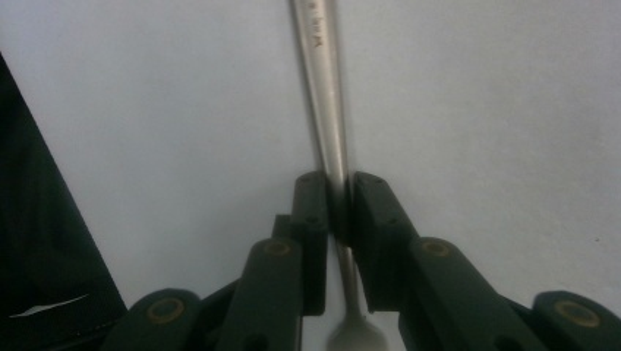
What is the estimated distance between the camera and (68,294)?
0.414 feet

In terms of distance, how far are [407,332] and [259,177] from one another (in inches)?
2.58

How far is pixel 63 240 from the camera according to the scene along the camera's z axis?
0.119 metres

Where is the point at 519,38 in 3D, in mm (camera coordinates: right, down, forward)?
(67, -44, 102)

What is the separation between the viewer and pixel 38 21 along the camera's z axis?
10.1 cm

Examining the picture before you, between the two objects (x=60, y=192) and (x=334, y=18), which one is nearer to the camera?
(x=334, y=18)

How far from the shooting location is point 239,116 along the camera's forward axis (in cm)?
10.6

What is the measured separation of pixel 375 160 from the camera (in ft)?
0.356

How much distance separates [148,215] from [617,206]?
164 millimetres

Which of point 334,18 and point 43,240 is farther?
point 43,240

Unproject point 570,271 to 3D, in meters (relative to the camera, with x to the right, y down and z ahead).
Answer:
(0.095, 0.035, 0.115)

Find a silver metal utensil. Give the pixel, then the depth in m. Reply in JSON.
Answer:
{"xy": [322, 88], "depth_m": 0.094}

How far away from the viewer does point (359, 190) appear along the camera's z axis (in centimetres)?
8.5

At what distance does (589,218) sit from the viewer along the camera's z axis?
0.111 meters

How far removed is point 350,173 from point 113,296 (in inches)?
4.13

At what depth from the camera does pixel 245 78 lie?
0.340 feet

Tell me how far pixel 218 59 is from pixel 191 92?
0.014 metres

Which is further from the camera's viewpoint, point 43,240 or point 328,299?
point 43,240
